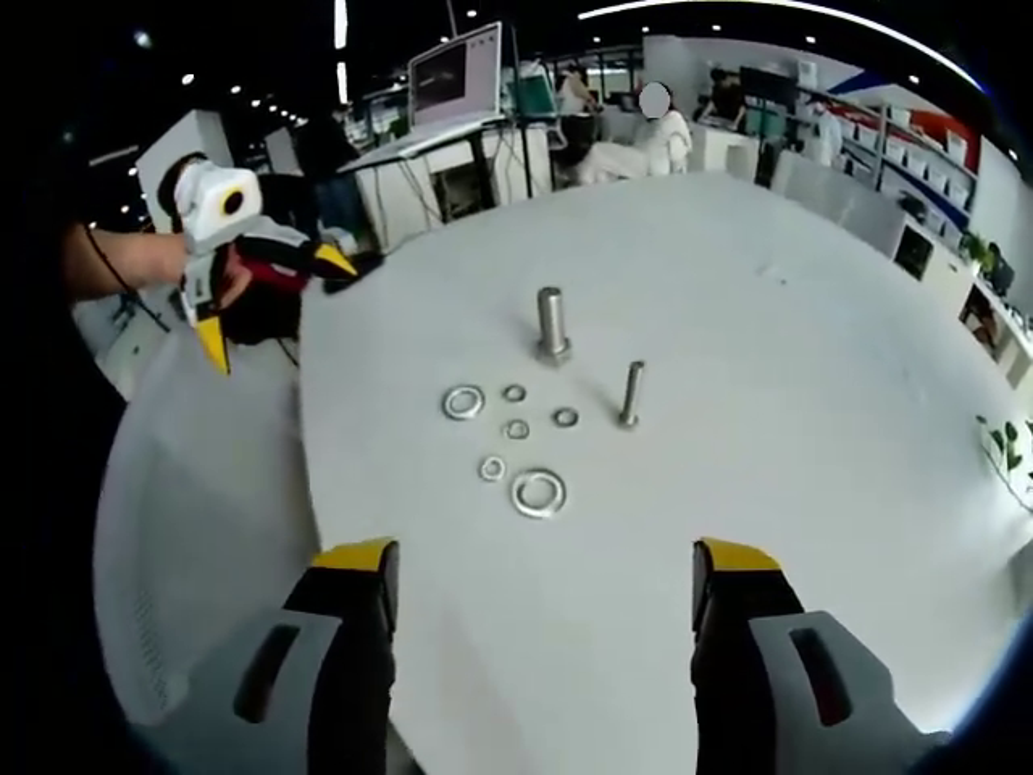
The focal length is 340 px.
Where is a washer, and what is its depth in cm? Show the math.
Location: (536, 490)
Opposite edges: (510, 494), (565, 494)
Apparent size = 565 - 510 = 55 px
Physical size ~ 3.6 cm
Distance = focal length * physical size / apparent size = 340 * 3.6 / 55 = 22.3 cm
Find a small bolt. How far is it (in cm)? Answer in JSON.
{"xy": [630, 393], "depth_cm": 21.5}
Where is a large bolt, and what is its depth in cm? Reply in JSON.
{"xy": [552, 325], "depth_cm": 26.1}
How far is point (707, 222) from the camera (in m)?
0.49
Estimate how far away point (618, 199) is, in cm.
57.1
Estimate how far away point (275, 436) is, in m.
0.28
